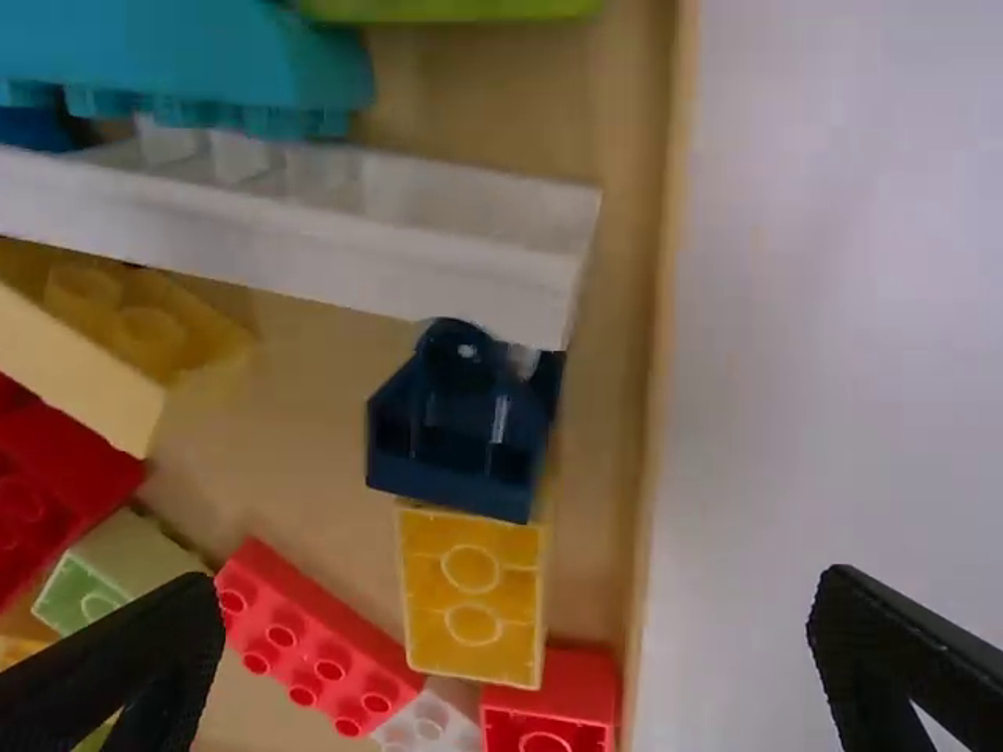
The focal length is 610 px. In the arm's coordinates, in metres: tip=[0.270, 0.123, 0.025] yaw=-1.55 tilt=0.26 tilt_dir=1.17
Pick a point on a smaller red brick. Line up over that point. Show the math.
Smaller red brick: pixel (550, 704)
Spot straight below the gripper: (555, 496)
Error right in the image ≈ 0.000 m
Error up in the image ≈ -0.060 m
Image right, in the arm's axes = (cos(yaw), sin(yaw)) = (cos(-1.55), sin(-1.55)) = (0.021, -1.000)
Image up, in the arm's axes = (-sin(yaw), cos(yaw)) = (1.000, 0.021)
Move = error right × image right + error up × image up = 0.000 × (0.021, -1.000) + (-0.060) × (1.000, 0.021) = (-0.060, -0.001) m
New position = tip + move = (0.270, 0.123) + (-0.060, -0.001) = (0.210, 0.122) m
Length of the move = √((-0.060)² + (-0.001)²) = 0.060 m
Lined up to begin with (within 0.02 m)? 0.060 ≥ 0.02, so no
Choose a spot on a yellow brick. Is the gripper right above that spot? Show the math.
Yellow brick: pixel (472, 603)
Spot straight below the gripper: (555, 496)
Error right in the image ≈ -0.018 m
Error up in the image ≈ -0.029 m
Image right, in the arm's axes = (cos(yaw), sin(yaw)) = (cos(-1.55), sin(-1.55)) = (0.021, -1.000)
Image up, in the arm's axes = (-sin(yaw), cos(yaw)) = (1.000, 0.021)
Move = error right × image right + error up × image up = -0.018 × (0.021, -1.000) + (-0.029) × (1.000, 0.021) = (-0.029, 0.017) m
New position = tip + move = (0.270, 0.123) + (-0.029, 0.017) = (0.241, 0.140) m
Length of the move = √((-0.029)² + 0.017²) = 0.034 m
Lined up (within 0.02 m)? 0.034 ≥ 0.02, so no
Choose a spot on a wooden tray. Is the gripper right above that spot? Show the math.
Wooden tray: pixel (651, 456)
Spot straight below the gripper: (555, 496)
Error right in the image ≈ 0.019 m
Error up in the image ≈ 0.002 m
Image right, in the arm's axes = (cos(yaw), sin(yaw)) = (cos(-1.55), sin(-1.55)) = (0.021, -1.000)
Image up, in the arm's axes = (-sin(yaw), cos(yaw)) = (1.000, 0.021)
Move = error right × image right + error up × image up = 0.019 × (0.021, -1.000) + 0.002 × (1.000, 0.021) = (0.002, -0.019) m
New position = tip + move = (0.270, 0.123) + (0.002, -0.019) = (0.272, 0.104) m
Length of the move = √(0.002² + (-0.019)²) = 0.019 m
Lined up (within 0.02 m)? 0.019 < 0.02, so yes
